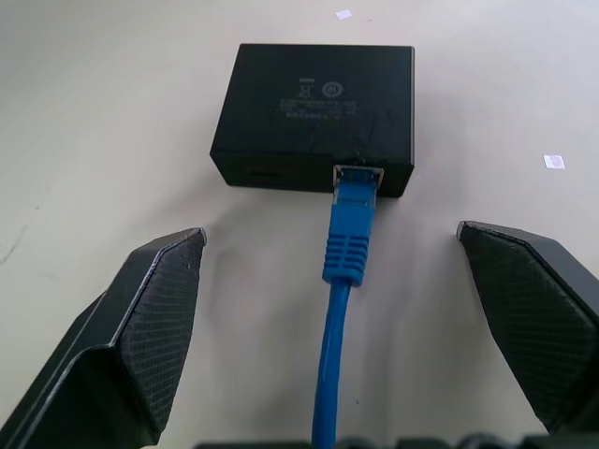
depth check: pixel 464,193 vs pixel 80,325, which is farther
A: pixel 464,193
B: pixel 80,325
A
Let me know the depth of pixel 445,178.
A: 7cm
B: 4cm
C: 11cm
C
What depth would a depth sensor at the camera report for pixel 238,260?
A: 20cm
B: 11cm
B
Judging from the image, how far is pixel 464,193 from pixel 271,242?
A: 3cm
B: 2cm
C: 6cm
C
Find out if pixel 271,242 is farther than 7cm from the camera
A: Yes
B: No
A
